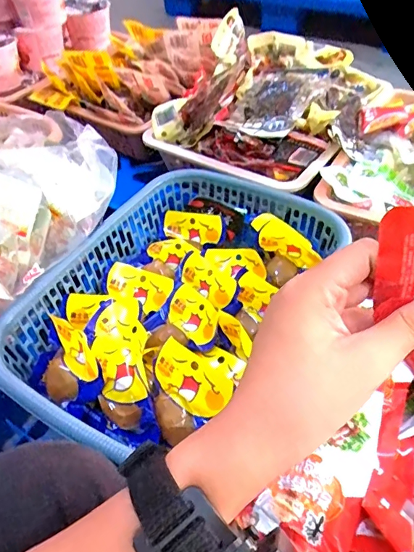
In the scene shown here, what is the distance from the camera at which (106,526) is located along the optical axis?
199mm

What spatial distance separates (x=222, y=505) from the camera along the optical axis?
193mm

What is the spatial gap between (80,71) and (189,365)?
581 mm

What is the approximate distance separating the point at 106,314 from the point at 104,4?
27.87 inches

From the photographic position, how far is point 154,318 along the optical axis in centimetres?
47.8

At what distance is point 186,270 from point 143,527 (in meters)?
0.33

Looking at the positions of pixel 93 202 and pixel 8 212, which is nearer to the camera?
pixel 8 212

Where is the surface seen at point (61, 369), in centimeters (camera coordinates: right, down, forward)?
(-12.8, 8.2, 39.3)

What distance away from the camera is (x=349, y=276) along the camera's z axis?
8.47 inches

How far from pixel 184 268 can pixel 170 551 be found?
33.9 cm

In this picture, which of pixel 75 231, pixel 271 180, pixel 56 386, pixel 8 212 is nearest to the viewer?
pixel 56 386

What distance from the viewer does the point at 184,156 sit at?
65.3 cm

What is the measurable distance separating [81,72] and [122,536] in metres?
0.72

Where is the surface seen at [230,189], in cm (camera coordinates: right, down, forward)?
(2.8, -10.6, 55.2)

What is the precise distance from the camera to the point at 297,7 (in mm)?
1516

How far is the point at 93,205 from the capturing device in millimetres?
525

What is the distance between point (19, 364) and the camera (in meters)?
0.42

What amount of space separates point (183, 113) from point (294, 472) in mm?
509

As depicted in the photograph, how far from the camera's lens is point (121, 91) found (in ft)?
2.54

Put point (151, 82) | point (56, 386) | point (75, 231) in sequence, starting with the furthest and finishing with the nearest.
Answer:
point (151, 82), point (75, 231), point (56, 386)

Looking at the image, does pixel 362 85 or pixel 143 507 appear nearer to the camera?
pixel 143 507

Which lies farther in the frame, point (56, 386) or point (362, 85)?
point (362, 85)

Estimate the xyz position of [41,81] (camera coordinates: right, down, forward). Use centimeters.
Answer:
(-30.6, -36.0, 83.0)
